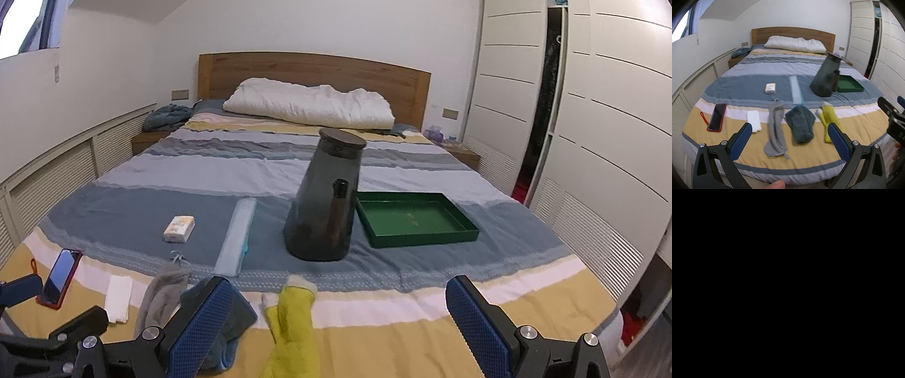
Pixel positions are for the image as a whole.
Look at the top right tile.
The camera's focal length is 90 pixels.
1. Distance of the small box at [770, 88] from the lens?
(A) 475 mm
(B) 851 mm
A
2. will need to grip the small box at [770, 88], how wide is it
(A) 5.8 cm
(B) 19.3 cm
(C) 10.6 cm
A
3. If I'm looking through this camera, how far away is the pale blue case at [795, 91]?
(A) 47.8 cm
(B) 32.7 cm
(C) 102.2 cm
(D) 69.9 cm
A
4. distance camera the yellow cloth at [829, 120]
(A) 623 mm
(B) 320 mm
B
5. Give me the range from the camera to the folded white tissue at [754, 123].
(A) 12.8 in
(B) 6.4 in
A
